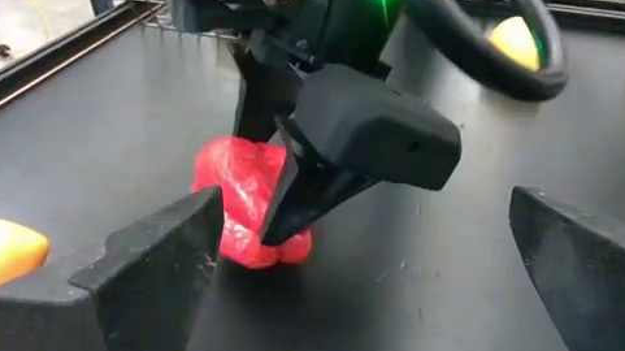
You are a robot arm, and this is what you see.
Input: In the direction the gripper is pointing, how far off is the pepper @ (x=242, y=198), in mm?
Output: 106
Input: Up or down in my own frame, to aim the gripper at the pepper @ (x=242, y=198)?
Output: down
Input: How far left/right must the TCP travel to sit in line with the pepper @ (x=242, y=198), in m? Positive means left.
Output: +0.059
